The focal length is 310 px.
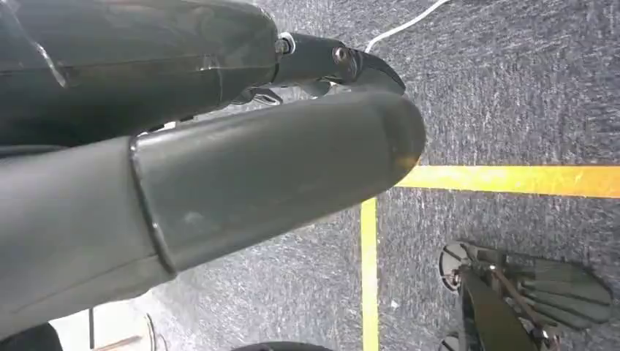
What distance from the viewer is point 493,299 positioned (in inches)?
15.55

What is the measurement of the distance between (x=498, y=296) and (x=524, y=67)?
0.376 m

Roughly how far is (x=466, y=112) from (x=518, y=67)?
0.107m

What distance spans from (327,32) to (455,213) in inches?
22.16

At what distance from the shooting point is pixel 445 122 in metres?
0.621

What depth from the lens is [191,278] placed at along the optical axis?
1.719m

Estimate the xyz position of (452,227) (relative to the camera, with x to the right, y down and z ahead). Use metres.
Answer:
(0.275, 0.101, 0.625)

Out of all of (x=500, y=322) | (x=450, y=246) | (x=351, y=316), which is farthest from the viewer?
(x=351, y=316)

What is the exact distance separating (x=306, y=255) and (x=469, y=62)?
0.686m

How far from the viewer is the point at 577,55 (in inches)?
18.54

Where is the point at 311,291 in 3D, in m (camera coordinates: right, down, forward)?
(-0.011, 0.356, 0.975)

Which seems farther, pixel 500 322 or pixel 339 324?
pixel 339 324

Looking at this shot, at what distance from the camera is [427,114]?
64.8 cm

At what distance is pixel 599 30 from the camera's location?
17.86 inches

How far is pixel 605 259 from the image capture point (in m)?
0.461

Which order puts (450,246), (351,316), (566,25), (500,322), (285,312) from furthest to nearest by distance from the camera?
(285,312) → (351,316) → (450,246) → (566,25) → (500,322)

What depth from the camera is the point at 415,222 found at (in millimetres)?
687

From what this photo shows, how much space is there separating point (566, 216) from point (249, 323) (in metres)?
1.158

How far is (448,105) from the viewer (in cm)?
61.5

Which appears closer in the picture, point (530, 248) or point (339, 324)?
point (530, 248)

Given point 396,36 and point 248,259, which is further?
point 248,259

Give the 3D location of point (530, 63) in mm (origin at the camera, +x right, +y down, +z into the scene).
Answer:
(357, -188, 514)

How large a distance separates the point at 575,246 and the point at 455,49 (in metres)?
0.400
